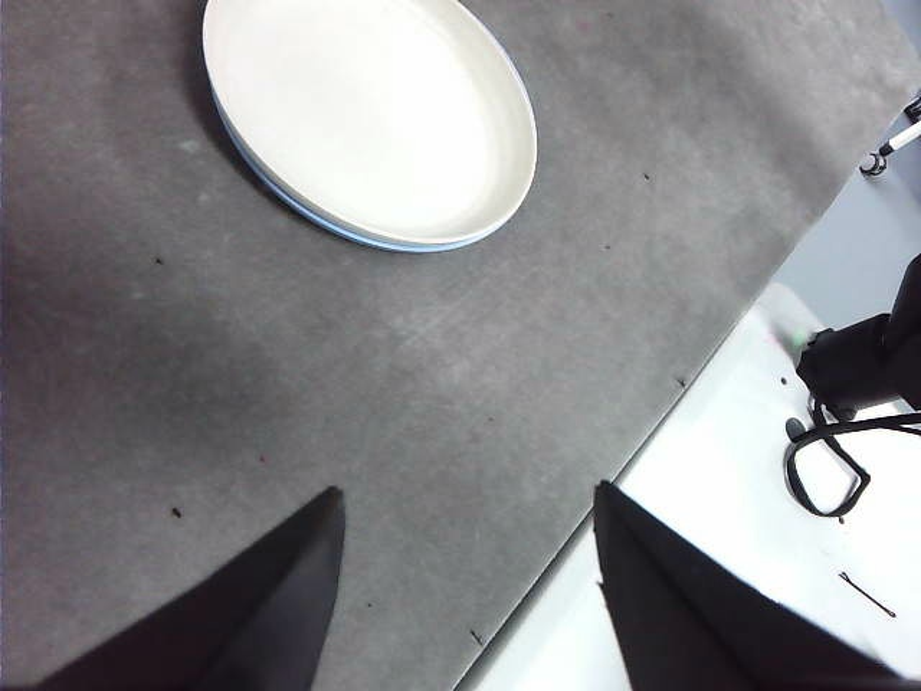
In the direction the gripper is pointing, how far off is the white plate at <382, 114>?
33 cm ahead.
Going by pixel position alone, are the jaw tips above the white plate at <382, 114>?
No.
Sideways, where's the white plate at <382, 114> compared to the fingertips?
Probably 6 cm to the left.
